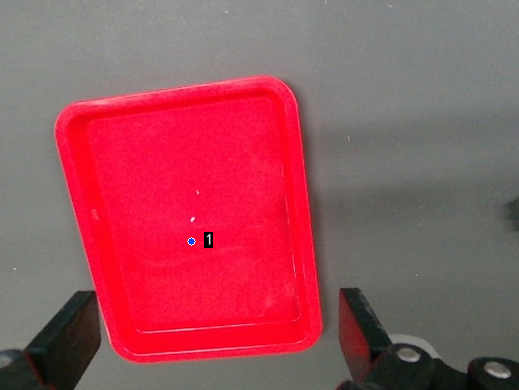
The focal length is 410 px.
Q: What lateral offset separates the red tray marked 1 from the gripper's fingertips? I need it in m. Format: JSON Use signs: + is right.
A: {"right_m": -0.057}
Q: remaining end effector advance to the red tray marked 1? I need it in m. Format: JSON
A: {"answer_m": 0.331}
